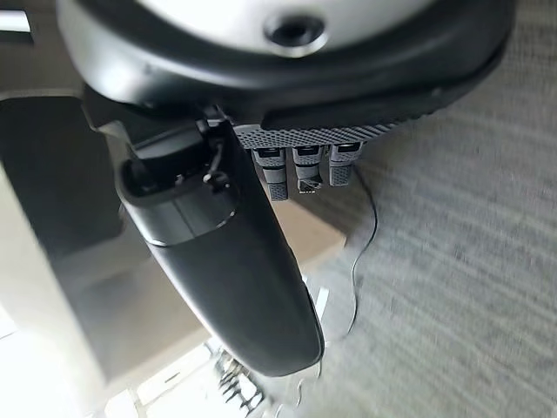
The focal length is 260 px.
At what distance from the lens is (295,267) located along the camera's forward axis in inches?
3.54

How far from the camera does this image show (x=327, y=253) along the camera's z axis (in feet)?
2.69

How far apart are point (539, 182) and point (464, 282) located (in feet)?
0.96

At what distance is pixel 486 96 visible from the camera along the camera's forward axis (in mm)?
522

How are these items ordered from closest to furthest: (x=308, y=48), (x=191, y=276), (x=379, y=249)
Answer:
(x=308, y=48), (x=191, y=276), (x=379, y=249)

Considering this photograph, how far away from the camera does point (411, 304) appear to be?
817 millimetres

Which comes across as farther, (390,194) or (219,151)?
(390,194)

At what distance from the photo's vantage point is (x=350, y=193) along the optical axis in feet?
2.77

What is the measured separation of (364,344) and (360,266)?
354mm

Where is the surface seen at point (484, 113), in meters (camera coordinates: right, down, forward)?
(0.422, -0.213, 0.533)

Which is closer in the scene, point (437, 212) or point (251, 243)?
point (251, 243)

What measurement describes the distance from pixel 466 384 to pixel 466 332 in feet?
0.62

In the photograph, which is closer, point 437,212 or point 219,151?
point 219,151

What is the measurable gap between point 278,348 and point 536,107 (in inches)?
25.87

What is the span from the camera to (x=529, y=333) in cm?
60.1

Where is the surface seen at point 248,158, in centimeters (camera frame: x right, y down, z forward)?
(-0.8, -1.6, 7.2)

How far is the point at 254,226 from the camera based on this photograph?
0.246ft

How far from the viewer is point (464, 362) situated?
0.75 meters

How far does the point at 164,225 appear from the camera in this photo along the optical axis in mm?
66

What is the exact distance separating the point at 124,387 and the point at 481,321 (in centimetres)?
82.8

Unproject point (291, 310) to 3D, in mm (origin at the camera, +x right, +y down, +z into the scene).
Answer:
(5, 32, 92)

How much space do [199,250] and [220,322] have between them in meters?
0.03

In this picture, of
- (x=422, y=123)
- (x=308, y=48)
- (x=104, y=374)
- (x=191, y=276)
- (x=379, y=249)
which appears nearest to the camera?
(x=308, y=48)
